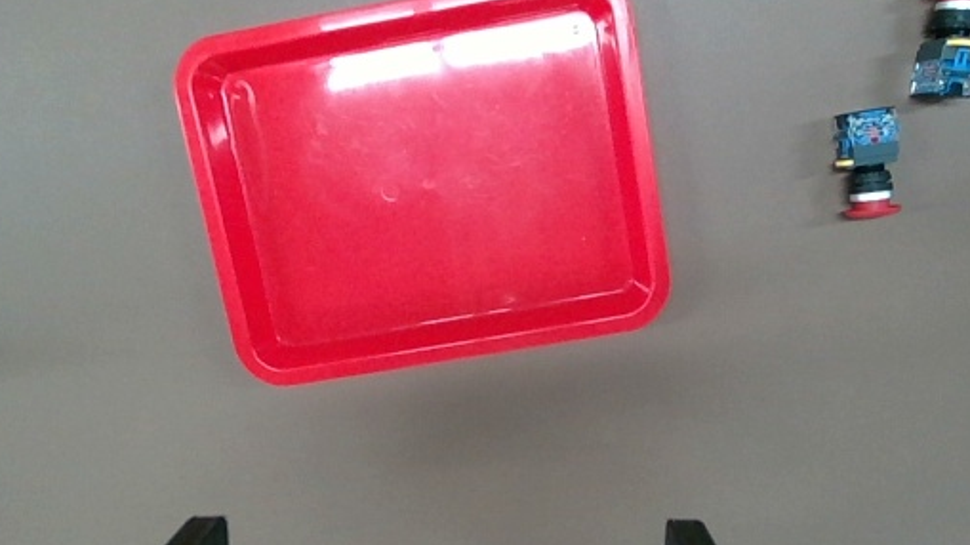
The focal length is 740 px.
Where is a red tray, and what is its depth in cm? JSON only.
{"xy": [424, 170], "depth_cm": 56.3}
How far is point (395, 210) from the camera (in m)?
0.569
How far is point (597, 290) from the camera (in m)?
0.574
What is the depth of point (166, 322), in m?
0.591
